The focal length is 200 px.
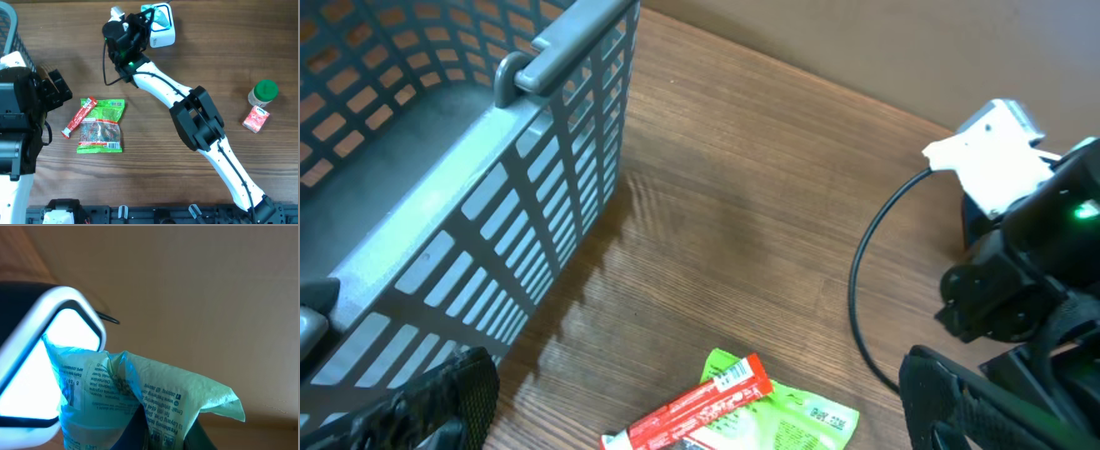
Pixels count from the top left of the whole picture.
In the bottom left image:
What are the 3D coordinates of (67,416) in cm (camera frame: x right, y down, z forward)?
(-4.3, 4.2, 11.0)

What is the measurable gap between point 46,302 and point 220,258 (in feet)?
0.556

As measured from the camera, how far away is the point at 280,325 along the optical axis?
0.891 feet

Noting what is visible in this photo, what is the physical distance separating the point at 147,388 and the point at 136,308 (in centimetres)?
21.3

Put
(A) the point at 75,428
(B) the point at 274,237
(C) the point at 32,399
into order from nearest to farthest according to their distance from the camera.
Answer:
1. (A) the point at 75,428
2. (C) the point at 32,399
3. (B) the point at 274,237

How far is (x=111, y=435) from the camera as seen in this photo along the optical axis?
106 mm

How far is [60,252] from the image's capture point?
0.752 feet

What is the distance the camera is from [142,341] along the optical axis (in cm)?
35.4

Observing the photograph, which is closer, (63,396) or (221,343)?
(63,396)

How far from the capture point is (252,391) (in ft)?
1.578

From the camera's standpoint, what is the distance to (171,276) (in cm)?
23.2

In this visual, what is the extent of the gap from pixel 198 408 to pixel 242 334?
26.2 centimetres

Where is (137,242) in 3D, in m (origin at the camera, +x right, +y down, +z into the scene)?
(-0.011, -0.097, 0.205)

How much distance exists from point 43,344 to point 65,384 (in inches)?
1.46

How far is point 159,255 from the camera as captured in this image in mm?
213

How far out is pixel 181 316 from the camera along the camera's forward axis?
0.286 m

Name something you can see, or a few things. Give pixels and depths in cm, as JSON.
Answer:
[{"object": "barcode", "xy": [69, 393], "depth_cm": 10.8}, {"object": "white scanner", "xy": [26, 351], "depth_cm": 11.9}, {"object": "pale green printed packet", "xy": [150, 394], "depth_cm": 8.2}]

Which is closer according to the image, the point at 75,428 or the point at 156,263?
the point at 75,428
